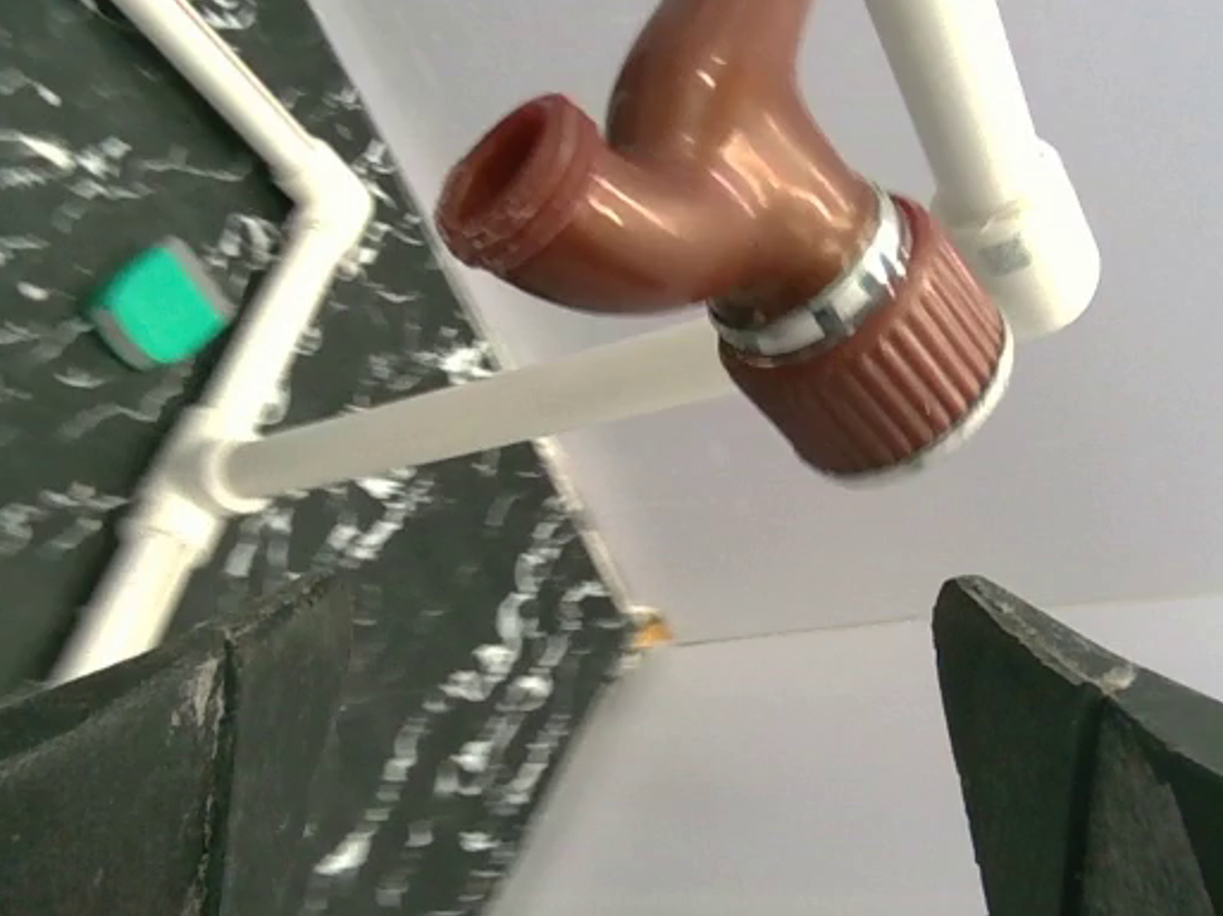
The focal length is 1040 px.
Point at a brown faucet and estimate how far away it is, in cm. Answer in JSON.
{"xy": [709, 208], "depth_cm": 12.1}
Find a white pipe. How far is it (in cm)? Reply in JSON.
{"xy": [1009, 213], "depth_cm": 24.5}
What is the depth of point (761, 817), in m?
0.647
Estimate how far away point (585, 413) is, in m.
0.345
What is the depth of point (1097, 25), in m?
0.512
